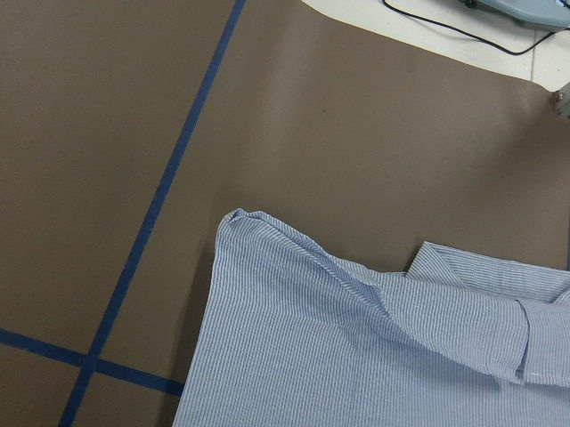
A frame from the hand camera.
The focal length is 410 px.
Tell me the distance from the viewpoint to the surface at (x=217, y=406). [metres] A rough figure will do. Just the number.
0.33
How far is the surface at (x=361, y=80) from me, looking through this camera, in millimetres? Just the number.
434
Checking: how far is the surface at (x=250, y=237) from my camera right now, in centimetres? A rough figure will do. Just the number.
36
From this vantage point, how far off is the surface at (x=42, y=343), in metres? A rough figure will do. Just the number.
0.32
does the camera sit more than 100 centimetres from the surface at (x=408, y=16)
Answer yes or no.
No.
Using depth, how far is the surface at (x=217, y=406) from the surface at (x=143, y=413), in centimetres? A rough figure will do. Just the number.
6
